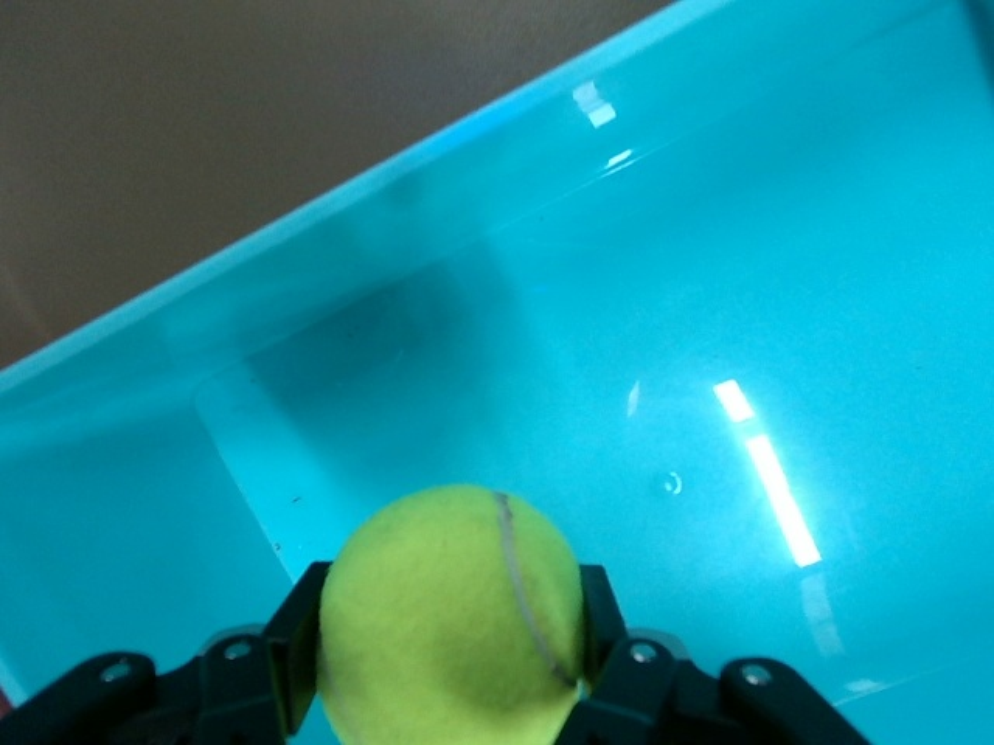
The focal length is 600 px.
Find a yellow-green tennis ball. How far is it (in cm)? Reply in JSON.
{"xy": [454, 596], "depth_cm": 11.7}
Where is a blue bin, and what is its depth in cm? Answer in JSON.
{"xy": [671, 298], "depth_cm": 21.6}
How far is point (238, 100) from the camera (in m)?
0.215
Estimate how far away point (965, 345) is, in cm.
21.1
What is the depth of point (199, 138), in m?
0.219
